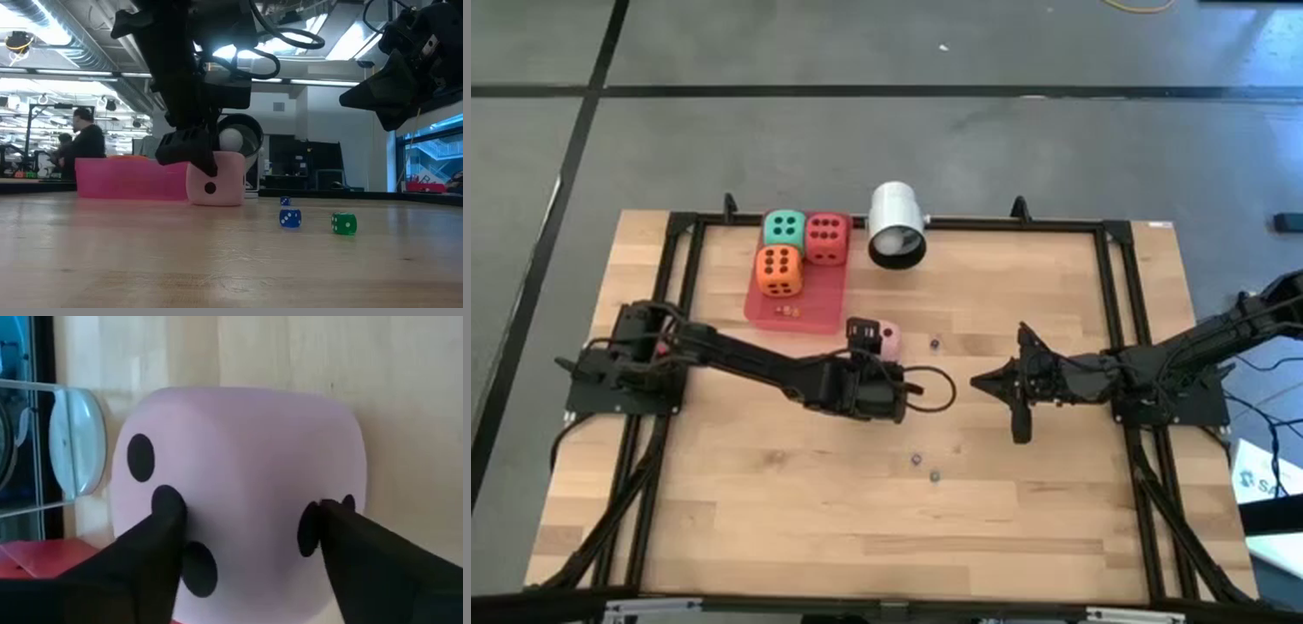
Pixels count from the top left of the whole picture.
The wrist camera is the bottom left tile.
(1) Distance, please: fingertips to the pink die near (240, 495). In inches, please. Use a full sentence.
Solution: The Euclidean distance from the gripper fingertips to the pink die near (240, 495) is 0.9 in.
